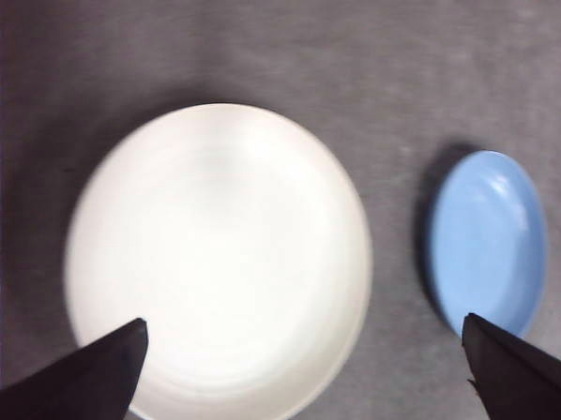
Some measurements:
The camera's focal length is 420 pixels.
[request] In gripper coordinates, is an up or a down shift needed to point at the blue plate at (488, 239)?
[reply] down
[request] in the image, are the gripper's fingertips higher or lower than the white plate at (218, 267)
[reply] lower
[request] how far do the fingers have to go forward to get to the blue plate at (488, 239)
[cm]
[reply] about 30.8 centimetres
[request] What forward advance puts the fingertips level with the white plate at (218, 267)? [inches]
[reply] about 5.8 inches
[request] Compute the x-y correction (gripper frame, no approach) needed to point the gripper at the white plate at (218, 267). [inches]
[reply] left: 2.4 inches, down: 2.1 inches
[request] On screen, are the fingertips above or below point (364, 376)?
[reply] above
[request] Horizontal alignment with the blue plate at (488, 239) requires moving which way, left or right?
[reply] right
